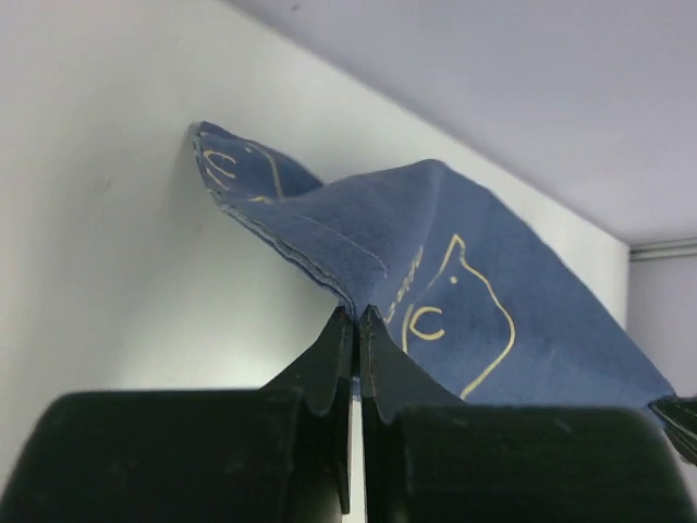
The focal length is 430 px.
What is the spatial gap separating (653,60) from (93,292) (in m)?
0.595

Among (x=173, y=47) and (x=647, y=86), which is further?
(x=647, y=86)

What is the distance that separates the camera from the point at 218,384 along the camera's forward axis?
0.414m

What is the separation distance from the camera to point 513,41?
45.5cm

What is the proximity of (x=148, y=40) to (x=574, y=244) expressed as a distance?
2.359 feet

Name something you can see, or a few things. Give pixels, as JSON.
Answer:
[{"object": "cloth", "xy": [457, 283]}]

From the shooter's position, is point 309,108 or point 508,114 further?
point 508,114

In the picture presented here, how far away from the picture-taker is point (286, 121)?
484 mm

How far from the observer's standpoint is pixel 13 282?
1.111ft

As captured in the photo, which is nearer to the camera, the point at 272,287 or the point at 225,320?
the point at 225,320

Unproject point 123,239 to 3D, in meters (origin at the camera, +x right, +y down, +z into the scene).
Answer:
(-0.209, -0.021, 0.382)

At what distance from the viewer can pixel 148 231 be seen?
0.393m

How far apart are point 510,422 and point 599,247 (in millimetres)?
903

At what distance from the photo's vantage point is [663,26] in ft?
1.313

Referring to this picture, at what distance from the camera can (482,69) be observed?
503 mm

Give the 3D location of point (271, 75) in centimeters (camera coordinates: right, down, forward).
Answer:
(-9.3, -21.1, 47.9)

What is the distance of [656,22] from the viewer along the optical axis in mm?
398

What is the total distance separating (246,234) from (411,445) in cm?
42.7
